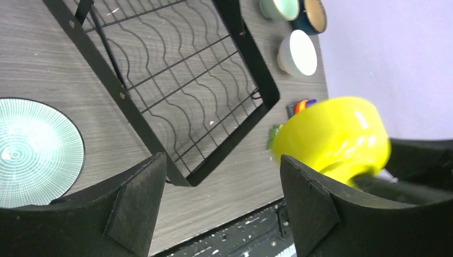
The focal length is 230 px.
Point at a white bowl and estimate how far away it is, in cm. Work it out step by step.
Position in the image: (296, 56)
Edges: (292, 32), (300, 76)
Apparent size = √((300 − 292)² + (76 − 32)²) = 45 px
Actual size ≈ 10.8 cm
Distance = focal length × actual size ÷ apparent size = 230 × 10.8 ÷ 45 = 55.2 cm
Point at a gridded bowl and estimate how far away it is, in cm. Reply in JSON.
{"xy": [41, 141], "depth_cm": 24.8}
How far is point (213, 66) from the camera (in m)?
0.44
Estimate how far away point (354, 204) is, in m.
0.06
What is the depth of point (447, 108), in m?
0.59
